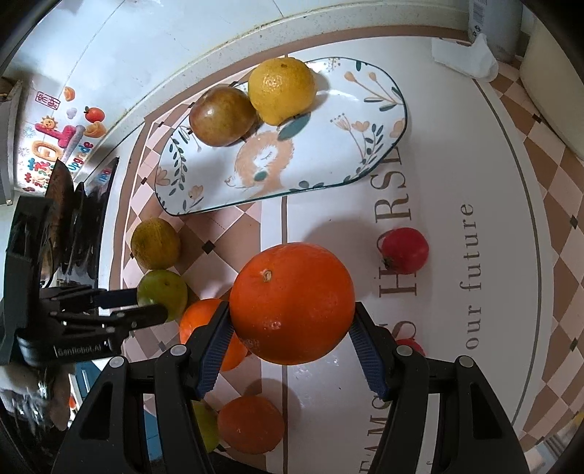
[request] If you reflected this image in a mirror held along its side edge, would the reflection show the small red fruit near column 403, row 250 to the left or right of the reddish-brown apple near column 223, row 117?
[reply] Left.
[request] To help a person at the camera spot the small red fruit near column 403, row 250, should I tell them it's left or right of the large orange near column 292, row 303?
[reply] Right.
[request] Which would more easily pass through a narrow gap, the small red fruit near column 403, row 250 or the large orange near column 292, row 303?
[reply] The small red fruit.
